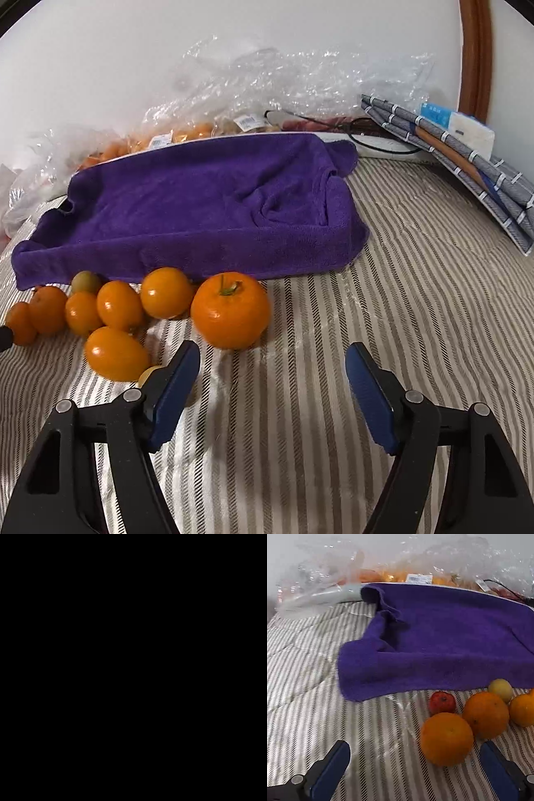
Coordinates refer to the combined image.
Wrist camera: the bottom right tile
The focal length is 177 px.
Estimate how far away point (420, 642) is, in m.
0.214
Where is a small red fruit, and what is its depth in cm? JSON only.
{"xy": [441, 702], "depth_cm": 14.6}
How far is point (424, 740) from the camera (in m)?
0.120
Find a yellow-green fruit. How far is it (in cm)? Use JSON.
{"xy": [500, 689], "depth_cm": 15.9}
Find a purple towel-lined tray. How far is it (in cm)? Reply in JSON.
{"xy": [455, 637], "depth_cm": 23.0}
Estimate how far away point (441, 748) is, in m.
0.113
